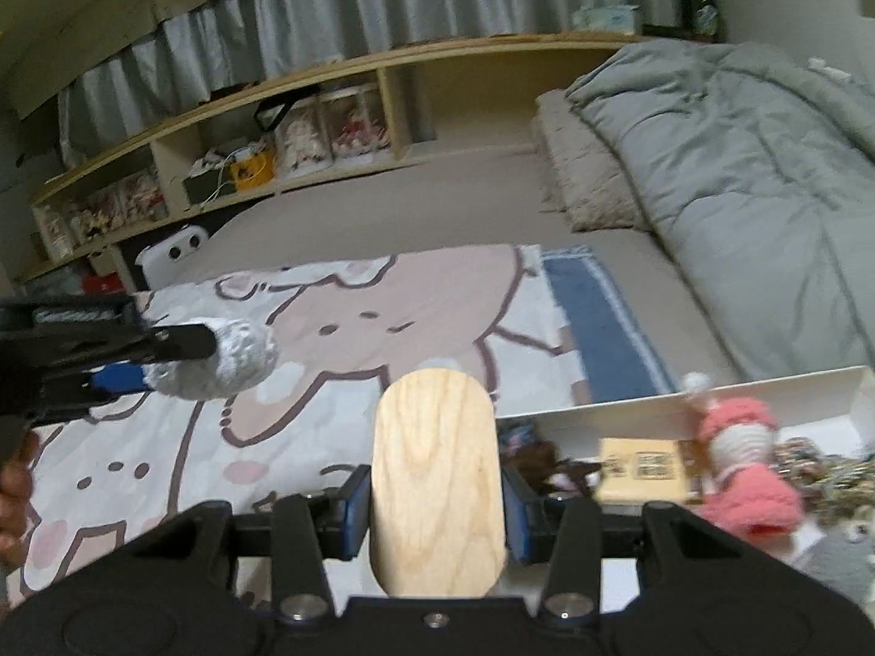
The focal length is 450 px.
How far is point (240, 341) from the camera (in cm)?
21.6
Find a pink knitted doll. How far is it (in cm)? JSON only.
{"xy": [753, 504], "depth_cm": 19.8}
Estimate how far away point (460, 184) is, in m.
0.902
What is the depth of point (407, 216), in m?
0.804
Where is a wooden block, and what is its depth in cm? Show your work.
Position in the image: (435, 517)
Edge pixels: (372, 483), (500, 483)
Size in pixels = 500 - 372 = 128 px
True size ~ 3.6 cm
Distance from the camera = focal length * true size / size in pixels = 450 * 3.6 / 128 = 12.7 cm
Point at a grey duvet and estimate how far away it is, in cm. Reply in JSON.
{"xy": [773, 176], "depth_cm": 43.6}
